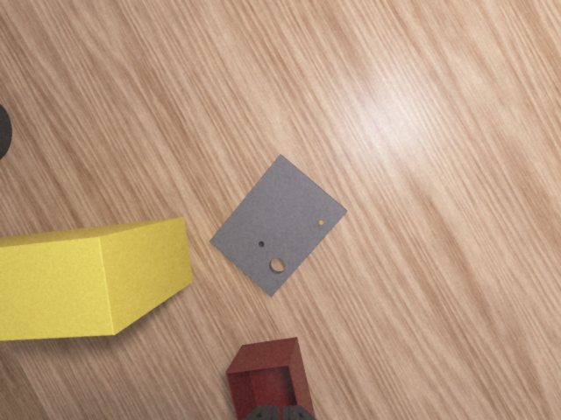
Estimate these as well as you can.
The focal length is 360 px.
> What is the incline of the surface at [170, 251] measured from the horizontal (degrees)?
Approx. 90 deg.
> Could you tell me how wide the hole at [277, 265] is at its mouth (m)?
Approx. 0.019 metres.
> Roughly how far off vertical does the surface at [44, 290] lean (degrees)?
Approx. 90 deg.
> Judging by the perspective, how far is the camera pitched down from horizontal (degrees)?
Approx. 79 deg.
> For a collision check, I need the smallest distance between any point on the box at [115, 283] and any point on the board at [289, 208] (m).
Approx. 0.031 metres.
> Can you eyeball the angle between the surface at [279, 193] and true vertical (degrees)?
Approx. 90 deg.
